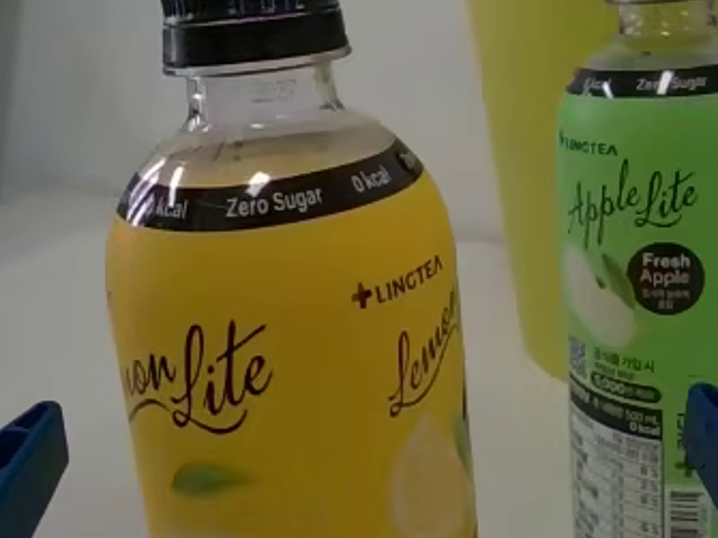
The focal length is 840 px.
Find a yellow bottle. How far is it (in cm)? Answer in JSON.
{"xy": [288, 326], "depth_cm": 12.5}
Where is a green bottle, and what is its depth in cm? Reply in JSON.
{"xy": [674, 168], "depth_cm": 20.6}
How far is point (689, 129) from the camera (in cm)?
20.4
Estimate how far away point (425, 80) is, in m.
0.61
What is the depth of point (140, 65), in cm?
81.3
